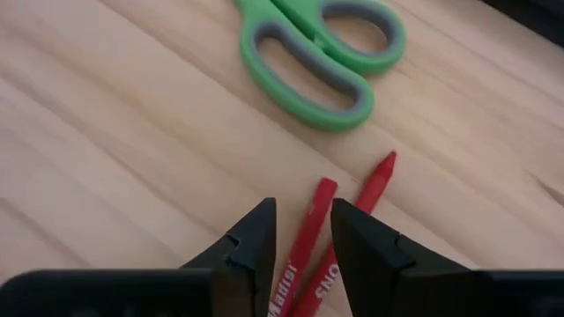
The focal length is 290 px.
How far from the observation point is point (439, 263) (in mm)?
62

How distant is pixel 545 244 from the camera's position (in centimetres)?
13.0

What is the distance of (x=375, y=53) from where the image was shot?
0.142 metres

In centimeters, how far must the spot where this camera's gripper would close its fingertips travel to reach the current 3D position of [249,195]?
3.0

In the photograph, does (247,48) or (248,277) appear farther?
(247,48)

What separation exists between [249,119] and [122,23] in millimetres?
85

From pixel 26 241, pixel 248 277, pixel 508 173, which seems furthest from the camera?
pixel 508 173

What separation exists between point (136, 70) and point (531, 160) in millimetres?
201

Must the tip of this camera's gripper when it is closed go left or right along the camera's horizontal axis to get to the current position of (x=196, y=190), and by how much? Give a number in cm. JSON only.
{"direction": "left", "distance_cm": 4.7}

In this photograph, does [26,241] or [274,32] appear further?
[274,32]

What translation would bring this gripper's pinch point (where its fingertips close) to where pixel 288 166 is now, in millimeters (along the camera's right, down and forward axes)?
(-7, -16, 22)

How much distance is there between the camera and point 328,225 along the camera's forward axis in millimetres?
125

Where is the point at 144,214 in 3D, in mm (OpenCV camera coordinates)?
(-57, 23, 121)

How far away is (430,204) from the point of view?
13.1cm

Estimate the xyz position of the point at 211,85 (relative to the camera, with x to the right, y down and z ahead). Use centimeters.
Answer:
(-3.3, -3.7, 14.0)

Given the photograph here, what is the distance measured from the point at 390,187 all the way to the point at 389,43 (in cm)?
7.6

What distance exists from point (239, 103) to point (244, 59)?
2.2 cm

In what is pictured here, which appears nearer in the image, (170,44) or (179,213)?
(179,213)

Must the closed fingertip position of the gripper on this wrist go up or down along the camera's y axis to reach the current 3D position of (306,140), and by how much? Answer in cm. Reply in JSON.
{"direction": "up", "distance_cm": 2.8}

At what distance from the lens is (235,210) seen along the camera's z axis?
4.90 inches

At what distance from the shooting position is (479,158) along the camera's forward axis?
140 mm

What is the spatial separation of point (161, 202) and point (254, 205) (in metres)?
0.040

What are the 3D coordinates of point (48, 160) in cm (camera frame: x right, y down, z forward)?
(-10.2, 0.0, 12.5)

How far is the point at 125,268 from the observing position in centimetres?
11.5

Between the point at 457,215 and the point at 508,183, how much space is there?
0.107 feet

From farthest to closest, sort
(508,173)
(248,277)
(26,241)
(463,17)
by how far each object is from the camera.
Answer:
1. (463,17)
2. (508,173)
3. (26,241)
4. (248,277)

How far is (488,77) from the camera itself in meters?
0.153
